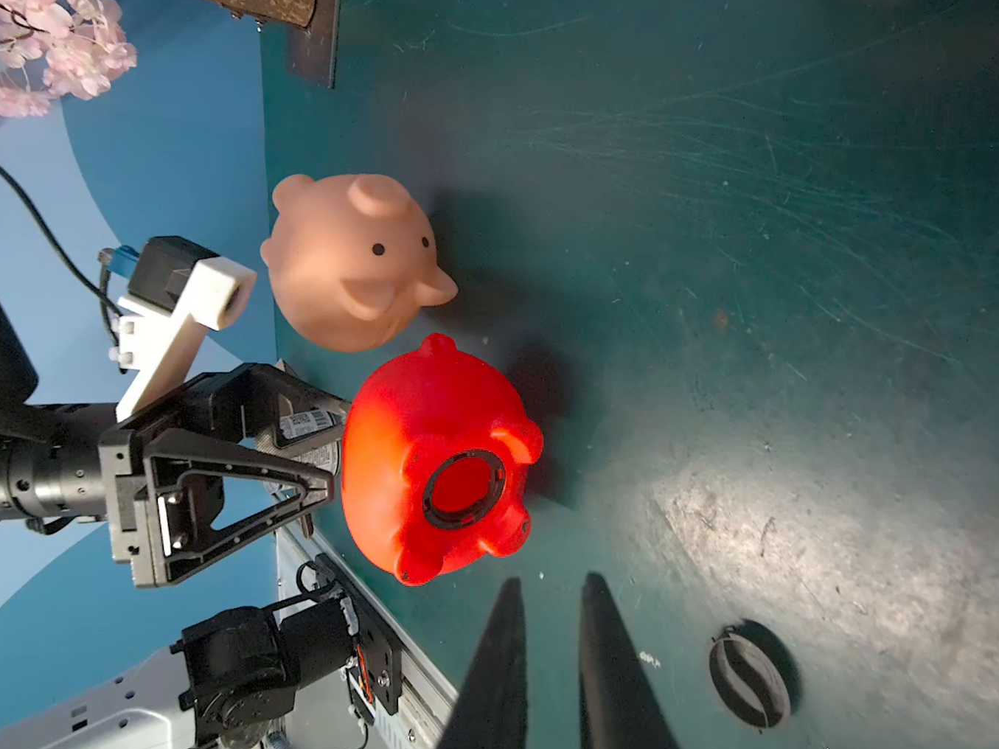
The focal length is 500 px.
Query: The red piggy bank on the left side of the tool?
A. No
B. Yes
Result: B
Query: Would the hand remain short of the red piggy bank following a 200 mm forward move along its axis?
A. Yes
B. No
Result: B
